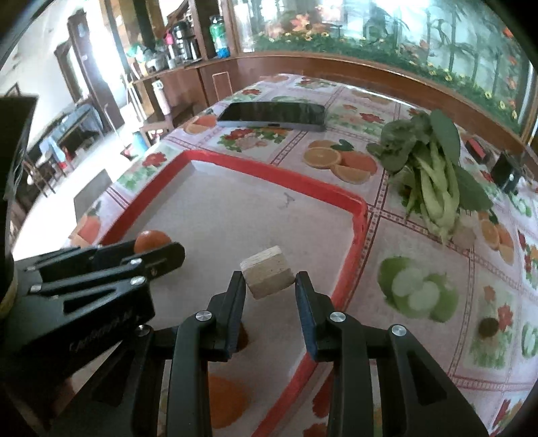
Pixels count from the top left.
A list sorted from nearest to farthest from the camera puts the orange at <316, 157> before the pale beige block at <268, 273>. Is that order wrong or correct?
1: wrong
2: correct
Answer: 1
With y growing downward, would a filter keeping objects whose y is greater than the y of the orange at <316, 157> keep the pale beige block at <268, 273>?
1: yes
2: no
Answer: 1
